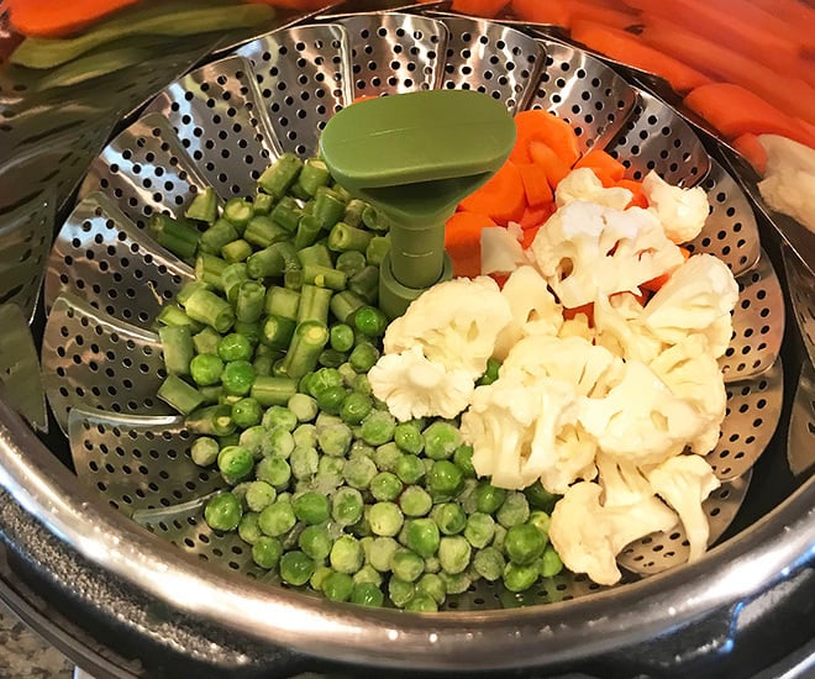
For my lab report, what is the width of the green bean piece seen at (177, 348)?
0.4 inches
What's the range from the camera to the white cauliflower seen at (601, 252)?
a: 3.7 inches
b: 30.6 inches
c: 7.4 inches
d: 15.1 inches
d
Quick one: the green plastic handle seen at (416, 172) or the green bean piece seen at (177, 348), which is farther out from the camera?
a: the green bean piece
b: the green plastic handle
a
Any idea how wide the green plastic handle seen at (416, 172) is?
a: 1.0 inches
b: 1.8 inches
b
